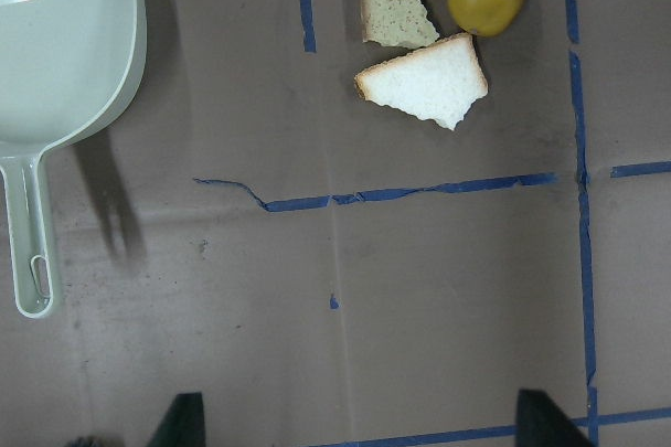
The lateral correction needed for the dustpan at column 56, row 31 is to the left.
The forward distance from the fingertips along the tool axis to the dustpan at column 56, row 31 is 31.4 centimetres.
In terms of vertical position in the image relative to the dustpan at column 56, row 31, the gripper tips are further down.
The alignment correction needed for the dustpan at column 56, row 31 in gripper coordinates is 24.6 centimetres left and 19.0 centimetres up.
